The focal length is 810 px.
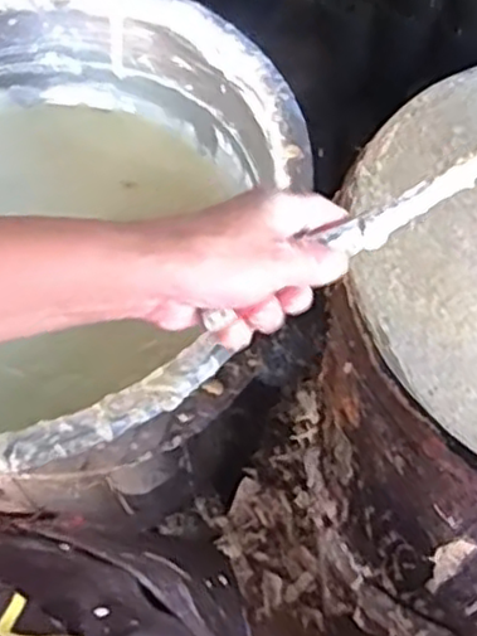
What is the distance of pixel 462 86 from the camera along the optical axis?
63.7cm

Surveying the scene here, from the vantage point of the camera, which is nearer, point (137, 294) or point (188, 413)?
point (137, 294)

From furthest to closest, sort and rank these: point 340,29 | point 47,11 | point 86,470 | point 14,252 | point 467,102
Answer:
point 340,29
point 47,11
point 86,470
point 467,102
point 14,252

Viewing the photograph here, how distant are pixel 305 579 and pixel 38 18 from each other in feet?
2.636

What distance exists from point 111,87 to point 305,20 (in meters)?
0.440

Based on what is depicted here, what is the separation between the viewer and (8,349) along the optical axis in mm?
857

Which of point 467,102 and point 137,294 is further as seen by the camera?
point 467,102

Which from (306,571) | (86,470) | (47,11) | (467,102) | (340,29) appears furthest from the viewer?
(340,29)

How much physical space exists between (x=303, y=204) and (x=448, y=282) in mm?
174

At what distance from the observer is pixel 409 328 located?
53.9 centimetres

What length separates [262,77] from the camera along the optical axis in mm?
839

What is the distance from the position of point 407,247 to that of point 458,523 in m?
0.202

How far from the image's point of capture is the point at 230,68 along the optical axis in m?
0.876

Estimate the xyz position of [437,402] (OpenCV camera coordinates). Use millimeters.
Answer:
(126, 53, 516)

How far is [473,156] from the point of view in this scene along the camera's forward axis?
0.511m

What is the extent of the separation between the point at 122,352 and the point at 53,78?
0.372 metres

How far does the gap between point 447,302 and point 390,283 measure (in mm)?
40

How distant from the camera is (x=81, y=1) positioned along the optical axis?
0.927 metres

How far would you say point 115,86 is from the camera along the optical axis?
39.24 inches

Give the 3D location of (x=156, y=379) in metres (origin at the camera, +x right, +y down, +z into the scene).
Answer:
(-0.065, 0.049, 0.669)

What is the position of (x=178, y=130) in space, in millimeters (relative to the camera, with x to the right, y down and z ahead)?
(-75, -233, 997)

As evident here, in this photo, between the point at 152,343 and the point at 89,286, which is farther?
the point at 152,343

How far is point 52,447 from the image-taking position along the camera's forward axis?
2.101ft
